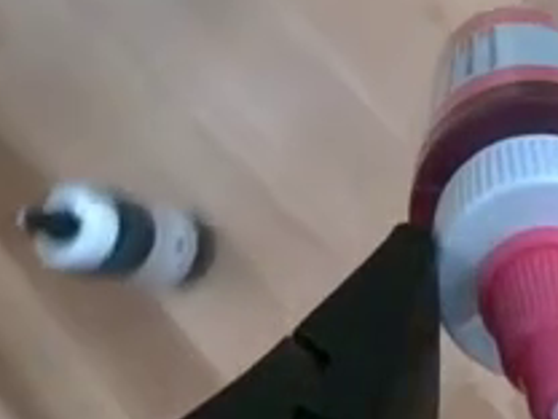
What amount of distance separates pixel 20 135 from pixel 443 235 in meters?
0.41

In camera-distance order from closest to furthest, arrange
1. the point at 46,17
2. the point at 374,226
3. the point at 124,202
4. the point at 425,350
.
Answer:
the point at 425,350
the point at 124,202
the point at 374,226
the point at 46,17

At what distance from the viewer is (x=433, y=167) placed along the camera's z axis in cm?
11.0

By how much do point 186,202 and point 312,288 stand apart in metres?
0.08

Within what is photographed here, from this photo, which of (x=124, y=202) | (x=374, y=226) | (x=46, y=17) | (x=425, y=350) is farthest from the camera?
(x=46, y=17)

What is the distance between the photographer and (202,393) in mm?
423

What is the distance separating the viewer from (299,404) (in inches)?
2.58

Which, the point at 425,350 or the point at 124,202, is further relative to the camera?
the point at 124,202

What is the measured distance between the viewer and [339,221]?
411 mm

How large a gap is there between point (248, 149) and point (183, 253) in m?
0.06

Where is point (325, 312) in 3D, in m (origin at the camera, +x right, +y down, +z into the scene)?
(0.005, 0.009, 0.081)

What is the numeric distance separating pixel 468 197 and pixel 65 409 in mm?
380

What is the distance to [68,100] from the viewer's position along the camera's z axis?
473 millimetres

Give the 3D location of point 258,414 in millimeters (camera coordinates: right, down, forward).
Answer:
(-1, 14, 65)

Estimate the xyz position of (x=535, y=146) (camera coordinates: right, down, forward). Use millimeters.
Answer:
(29, -7, 96)

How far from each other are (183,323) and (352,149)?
0.371 feet

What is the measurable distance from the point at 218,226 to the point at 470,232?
13.45 inches

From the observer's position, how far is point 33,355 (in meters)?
0.46

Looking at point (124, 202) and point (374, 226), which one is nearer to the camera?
point (124, 202)

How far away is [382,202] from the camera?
0.41 metres

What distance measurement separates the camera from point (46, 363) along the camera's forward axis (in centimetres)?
45.3

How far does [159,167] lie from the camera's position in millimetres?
448
